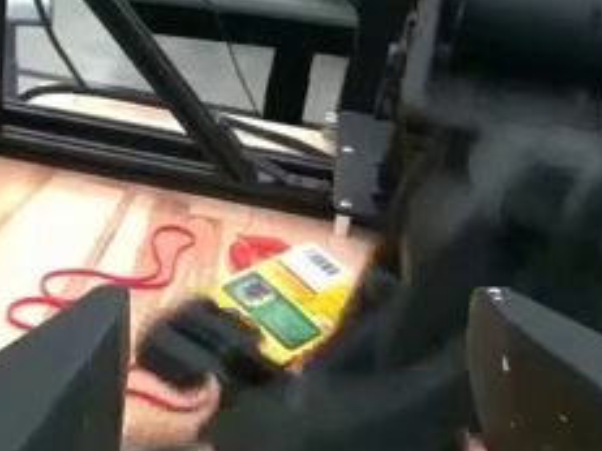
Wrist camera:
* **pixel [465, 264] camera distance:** 21.0 centimeters
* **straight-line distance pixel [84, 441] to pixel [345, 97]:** 100.9 centimeters
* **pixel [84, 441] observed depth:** 8.3 centimeters
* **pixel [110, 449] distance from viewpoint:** 9.4 centimeters
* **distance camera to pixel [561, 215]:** 20.4 centimeters
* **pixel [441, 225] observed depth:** 22.0 centimeters
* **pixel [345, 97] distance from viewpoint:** 107.3 centimeters
